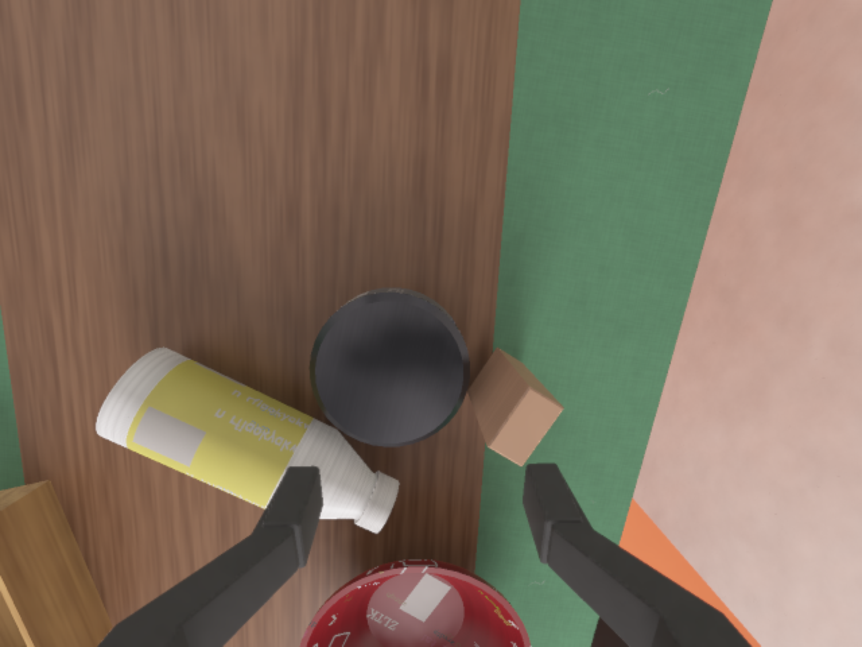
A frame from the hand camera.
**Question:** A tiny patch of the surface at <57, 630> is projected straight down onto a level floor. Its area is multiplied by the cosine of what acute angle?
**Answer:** Approx. 90 degrees

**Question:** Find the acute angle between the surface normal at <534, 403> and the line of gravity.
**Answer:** Approx. 0 degrees

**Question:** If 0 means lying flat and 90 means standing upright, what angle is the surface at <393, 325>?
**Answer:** Approx. 0 degrees

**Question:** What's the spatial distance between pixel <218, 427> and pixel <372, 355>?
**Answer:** Approx. 8 centimetres

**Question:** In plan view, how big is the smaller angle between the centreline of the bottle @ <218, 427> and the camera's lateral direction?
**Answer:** Approx. 28 degrees

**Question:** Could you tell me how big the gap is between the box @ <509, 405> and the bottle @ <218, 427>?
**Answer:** Approx. 6 centimetres

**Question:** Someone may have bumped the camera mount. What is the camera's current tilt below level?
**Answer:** Approx. 79 degrees

